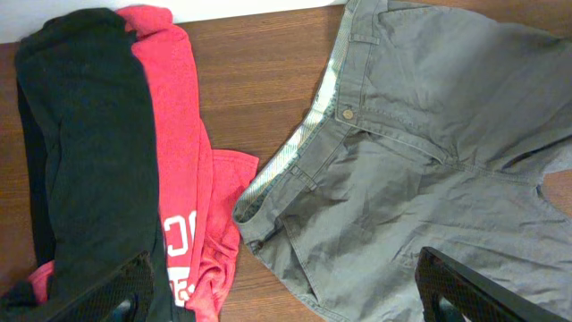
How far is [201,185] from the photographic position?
1.347 feet

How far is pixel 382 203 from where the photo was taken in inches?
16.61

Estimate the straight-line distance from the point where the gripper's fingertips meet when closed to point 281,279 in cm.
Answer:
32.6

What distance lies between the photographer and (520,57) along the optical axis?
1.472ft

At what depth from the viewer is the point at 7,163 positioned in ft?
1.395

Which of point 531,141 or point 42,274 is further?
point 531,141

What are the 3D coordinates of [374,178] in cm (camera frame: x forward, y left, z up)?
(42.8, -12.8, -2.5)

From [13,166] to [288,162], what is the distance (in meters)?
0.405

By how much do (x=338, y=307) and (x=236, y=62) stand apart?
39.0cm

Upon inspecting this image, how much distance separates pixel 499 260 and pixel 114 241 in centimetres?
53.2

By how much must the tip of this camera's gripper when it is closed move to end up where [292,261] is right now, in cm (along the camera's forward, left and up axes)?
(29.9, -0.8, -10.2)

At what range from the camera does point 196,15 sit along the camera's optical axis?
452 mm

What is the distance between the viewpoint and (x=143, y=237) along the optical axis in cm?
38.2

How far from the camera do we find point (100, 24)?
40.8cm

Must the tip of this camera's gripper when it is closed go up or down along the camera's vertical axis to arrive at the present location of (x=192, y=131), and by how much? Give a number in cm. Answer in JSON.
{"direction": "up", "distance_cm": 7.7}

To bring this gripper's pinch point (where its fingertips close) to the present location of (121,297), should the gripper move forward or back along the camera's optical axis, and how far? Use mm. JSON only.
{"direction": "back", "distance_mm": 18}

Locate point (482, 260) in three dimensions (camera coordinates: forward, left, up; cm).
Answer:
(41.0, -27.8, -14.2)

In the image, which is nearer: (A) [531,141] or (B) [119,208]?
(B) [119,208]

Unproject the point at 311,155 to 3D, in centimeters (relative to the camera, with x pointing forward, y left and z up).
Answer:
(43.1, -3.6, 0.9)

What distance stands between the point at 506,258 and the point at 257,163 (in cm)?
38.2

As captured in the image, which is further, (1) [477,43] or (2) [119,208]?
(1) [477,43]

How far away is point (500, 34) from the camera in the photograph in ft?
1.476

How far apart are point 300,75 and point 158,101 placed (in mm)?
216

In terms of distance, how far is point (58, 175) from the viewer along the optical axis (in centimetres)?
40.3

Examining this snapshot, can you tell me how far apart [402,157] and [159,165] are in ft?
1.158
